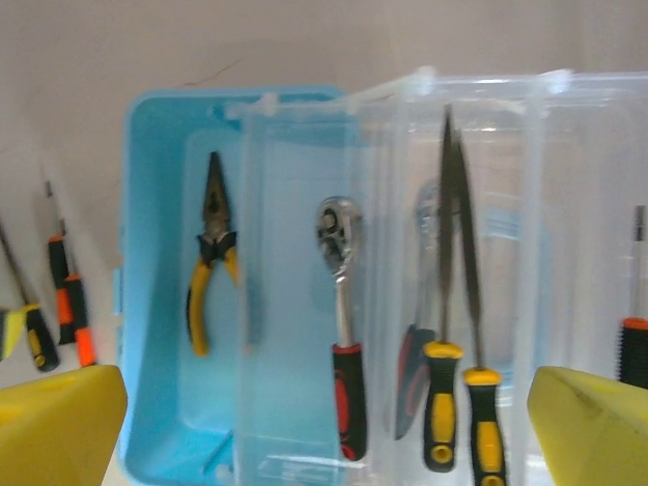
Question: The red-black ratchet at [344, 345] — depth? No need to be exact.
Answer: I'd say 23 centimetres.

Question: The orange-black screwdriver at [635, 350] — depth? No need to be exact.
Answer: I'd say 18 centimetres.

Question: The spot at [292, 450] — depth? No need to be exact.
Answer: I'd say 32 centimetres.

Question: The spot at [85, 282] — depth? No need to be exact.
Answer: I'd say 35 centimetres.

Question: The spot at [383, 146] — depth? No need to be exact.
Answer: I'd say 24 centimetres.

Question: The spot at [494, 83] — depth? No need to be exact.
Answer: I'd say 29 centimetres.

